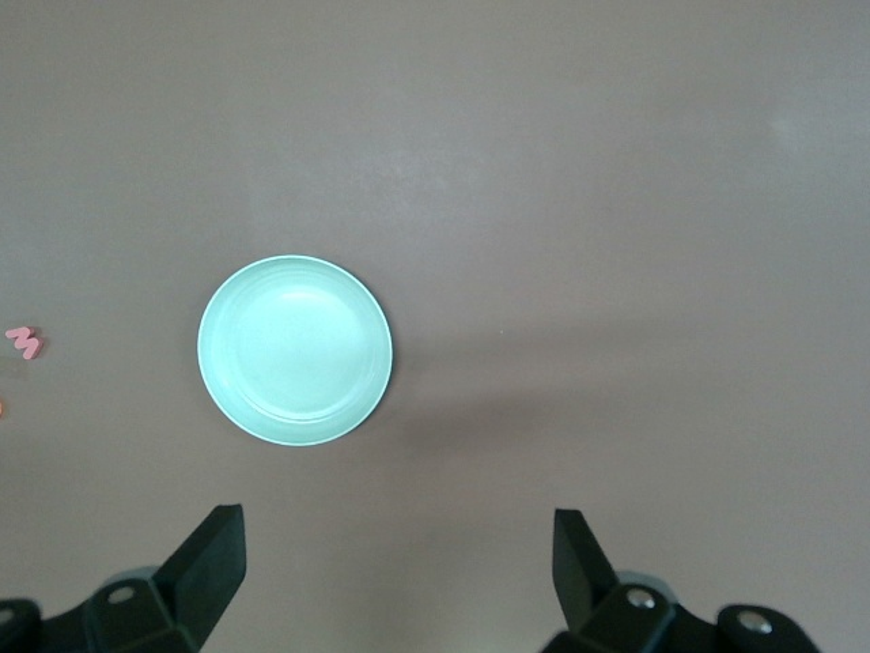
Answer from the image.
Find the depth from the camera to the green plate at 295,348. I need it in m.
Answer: Close to 0.560 metres.
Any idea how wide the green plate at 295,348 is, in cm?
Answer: Maybe 20.1 centimetres.
